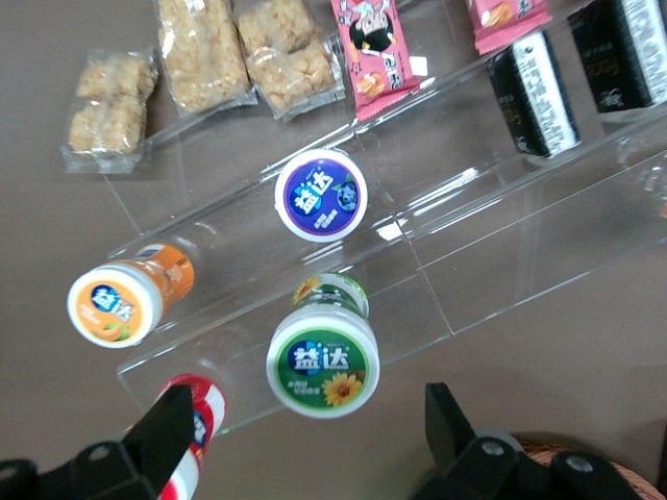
Going straight from the spot at 634,191 to the green gum at 324,359 covers 9.1 inches.
The camera is separated from the green gum at 324,359 by 7.5 inches.
Looking through the camera, the spot at 408,440 is about 18.4 inches away.
The spot at 634,191 sits 10.3 inches from the camera.
As the crow flies, the spot at 295,135 to the spot at 408,440 is 14.3 inches.
In this image, the depth of the spot at 295,135 is roughly 15.3 inches.
